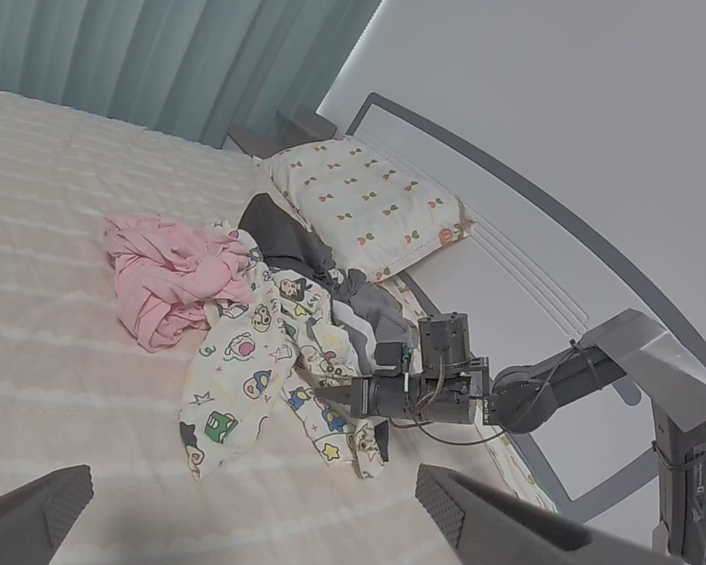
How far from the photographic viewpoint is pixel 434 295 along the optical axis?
3.419 feet

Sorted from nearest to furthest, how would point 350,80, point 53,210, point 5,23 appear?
point 53,210 < point 5,23 < point 350,80

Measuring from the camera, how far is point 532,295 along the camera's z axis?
84.7 cm

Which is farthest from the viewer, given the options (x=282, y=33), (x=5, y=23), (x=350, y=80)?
(x=350, y=80)

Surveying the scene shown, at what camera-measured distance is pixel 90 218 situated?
1.564 feet

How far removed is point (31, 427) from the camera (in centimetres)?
21.0

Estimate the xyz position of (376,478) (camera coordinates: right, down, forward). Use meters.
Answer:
(0.043, 0.264, 0.441)

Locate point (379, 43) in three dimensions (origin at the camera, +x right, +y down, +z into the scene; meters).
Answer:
(0.169, -1.037, 1.385)

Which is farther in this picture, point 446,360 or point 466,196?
point 466,196

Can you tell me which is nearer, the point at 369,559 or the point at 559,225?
the point at 369,559

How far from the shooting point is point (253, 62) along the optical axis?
1330 mm

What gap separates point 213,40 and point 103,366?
1368 mm

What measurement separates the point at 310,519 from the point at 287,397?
0.530 feet

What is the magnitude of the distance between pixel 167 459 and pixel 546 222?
0.929 m

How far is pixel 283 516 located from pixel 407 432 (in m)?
0.286

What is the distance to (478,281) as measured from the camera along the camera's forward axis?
957mm

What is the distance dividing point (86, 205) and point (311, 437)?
0.551 meters

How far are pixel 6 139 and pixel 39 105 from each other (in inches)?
13.14

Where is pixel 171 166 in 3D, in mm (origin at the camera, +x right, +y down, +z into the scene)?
(-472, -324, 825)

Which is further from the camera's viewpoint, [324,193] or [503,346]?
[324,193]

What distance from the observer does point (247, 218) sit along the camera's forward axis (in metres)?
0.659

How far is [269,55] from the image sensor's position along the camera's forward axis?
136.5 cm

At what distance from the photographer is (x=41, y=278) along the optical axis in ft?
1.089
